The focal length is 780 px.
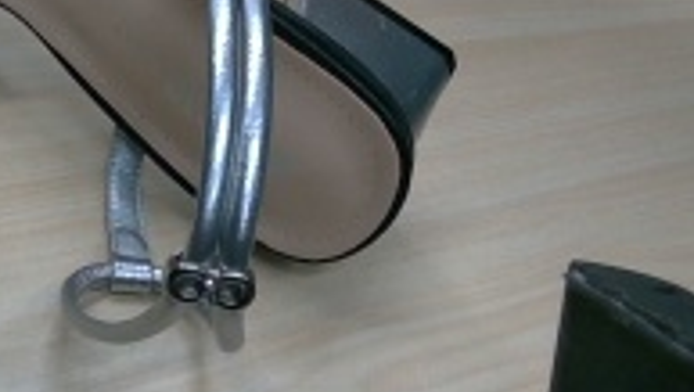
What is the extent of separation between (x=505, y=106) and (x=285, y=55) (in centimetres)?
16.0

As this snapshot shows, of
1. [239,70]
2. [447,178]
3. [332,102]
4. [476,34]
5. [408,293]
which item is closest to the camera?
[239,70]

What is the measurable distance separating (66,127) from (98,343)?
0.077 metres

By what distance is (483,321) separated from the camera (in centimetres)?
22.5

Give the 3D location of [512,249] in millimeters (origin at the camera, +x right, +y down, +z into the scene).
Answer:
(49, 17, 253)

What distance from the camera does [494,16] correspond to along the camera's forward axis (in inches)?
14.46

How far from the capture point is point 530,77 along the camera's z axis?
33.8 cm

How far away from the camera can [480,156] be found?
0.934ft

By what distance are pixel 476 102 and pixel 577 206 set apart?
0.180 ft

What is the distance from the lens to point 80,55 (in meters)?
0.196

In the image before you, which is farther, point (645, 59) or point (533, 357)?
point (645, 59)

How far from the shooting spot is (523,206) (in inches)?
10.72

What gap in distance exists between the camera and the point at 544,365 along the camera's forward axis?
0.221 metres

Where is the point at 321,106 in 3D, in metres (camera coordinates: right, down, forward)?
(-0.006, -0.020, 0.178)

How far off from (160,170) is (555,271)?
12.4 cm

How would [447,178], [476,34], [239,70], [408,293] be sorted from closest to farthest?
[239,70] → [408,293] → [447,178] → [476,34]

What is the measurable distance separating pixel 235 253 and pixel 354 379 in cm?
7.4

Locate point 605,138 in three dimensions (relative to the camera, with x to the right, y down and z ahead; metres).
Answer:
(0.096, -0.021, 0.324)

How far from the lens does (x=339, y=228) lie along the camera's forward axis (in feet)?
0.639

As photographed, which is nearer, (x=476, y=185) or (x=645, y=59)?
(x=476, y=185)

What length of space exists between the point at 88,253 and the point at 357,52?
85 mm

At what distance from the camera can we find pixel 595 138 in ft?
1.053
